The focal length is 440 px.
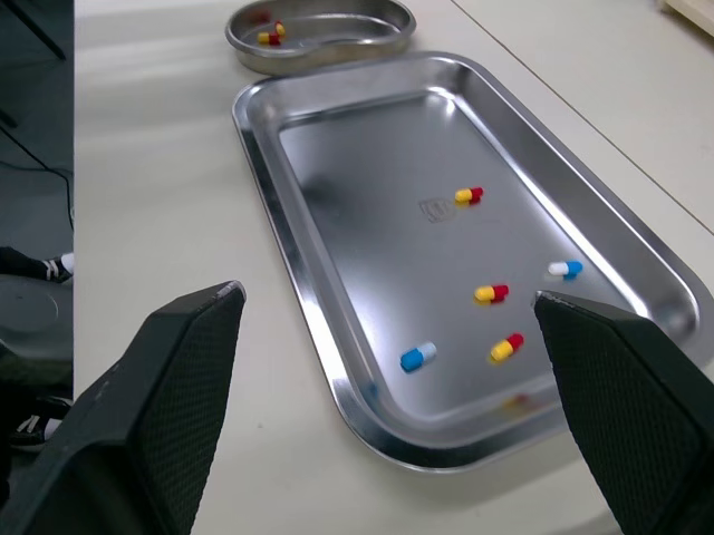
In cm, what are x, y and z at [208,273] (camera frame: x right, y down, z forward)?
(-8.9, 0.1, 25.7)

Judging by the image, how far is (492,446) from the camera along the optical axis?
0.583 feet

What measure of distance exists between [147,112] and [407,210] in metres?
0.23

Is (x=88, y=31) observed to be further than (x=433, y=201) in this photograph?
Yes

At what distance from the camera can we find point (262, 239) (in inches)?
10.75

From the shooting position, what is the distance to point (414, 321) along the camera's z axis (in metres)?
0.24

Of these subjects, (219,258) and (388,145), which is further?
(388,145)

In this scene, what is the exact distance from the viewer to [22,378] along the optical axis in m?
0.35

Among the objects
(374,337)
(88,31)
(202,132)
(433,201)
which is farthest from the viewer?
(88,31)

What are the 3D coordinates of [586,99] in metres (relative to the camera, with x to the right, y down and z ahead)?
(0.200, -0.152, 0.375)

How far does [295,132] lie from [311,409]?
0.708ft

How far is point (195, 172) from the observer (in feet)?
1.01

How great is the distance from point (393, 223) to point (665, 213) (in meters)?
0.19

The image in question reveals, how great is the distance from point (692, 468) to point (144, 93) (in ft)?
1.38

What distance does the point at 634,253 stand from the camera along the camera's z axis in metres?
0.25

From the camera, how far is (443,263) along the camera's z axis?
265 mm

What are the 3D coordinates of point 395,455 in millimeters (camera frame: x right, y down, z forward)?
(15, 74, 176)

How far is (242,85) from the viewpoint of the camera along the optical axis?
1.217 feet

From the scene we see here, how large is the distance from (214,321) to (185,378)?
0.02 metres

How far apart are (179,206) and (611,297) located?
0.28 meters

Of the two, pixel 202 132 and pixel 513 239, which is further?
pixel 202 132

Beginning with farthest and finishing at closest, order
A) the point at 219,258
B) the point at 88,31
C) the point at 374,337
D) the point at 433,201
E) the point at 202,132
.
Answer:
the point at 88,31, the point at 202,132, the point at 433,201, the point at 219,258, the point at 374,337

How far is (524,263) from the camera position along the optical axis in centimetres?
26.7
